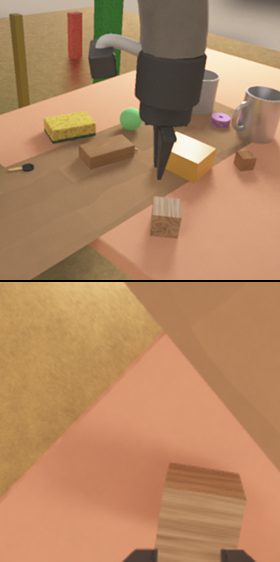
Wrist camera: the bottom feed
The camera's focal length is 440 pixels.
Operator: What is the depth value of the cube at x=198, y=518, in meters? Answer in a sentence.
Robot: Measured from the camera, the cube at x=198, y=518 is 0.203 m away.
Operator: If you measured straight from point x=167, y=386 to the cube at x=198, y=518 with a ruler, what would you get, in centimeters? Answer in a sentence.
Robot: The distance separating point x=167, y=386 and the cube at x=198, y=518 is roughly 7.1 cm.
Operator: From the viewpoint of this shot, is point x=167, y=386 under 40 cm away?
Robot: Yes
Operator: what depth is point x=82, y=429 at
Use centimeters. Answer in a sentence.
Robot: From where the picture was taken, point x=82, y=429 is about 24.3 cm away.
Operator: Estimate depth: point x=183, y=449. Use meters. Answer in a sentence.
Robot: The depth of point x=183, y=449 is 0.238 m.
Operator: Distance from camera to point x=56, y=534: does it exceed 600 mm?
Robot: No
